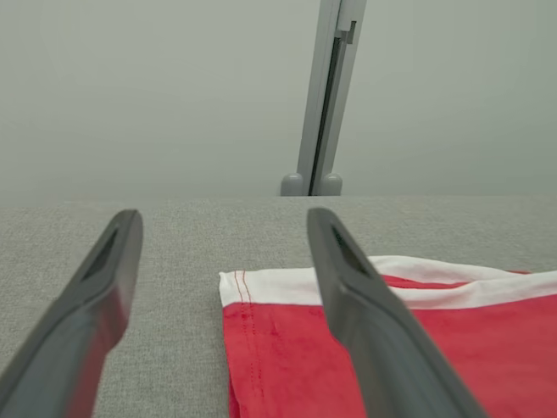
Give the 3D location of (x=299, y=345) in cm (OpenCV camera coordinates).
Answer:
(1.1, 7.5, 23.4)

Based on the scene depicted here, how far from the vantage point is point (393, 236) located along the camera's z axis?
0.37m

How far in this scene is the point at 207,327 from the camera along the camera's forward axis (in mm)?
253

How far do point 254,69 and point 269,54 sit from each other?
1.24 inches

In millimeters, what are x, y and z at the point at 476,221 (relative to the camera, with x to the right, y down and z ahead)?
(188, 12, 418)

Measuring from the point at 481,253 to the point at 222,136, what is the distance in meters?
0.46

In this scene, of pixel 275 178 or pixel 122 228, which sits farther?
pixel 275 178

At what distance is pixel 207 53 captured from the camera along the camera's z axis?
24.85 inches

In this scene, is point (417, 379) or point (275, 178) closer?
point (417, 379)

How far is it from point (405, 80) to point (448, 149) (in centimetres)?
17.2

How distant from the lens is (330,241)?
9.6 centimetres

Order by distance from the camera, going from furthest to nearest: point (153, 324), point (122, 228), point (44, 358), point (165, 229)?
point (165, 229) > point (153, 324) > point (122, 228) > point (44, 358)

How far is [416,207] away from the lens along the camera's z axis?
0.44 metres

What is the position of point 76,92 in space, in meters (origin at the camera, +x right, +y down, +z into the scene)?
(-0.317, -0.183, 0.619)

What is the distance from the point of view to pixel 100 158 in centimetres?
68.1

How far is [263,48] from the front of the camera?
0.65 m

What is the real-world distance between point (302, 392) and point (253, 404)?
0.98 inches

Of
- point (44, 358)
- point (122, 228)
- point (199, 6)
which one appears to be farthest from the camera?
point (199, 6)

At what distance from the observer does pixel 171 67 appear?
629 millimetres

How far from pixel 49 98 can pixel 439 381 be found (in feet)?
2.29

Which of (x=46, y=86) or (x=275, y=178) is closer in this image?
(x=46, y=86)

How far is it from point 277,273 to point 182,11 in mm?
488

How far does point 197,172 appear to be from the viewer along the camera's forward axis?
73.1cm
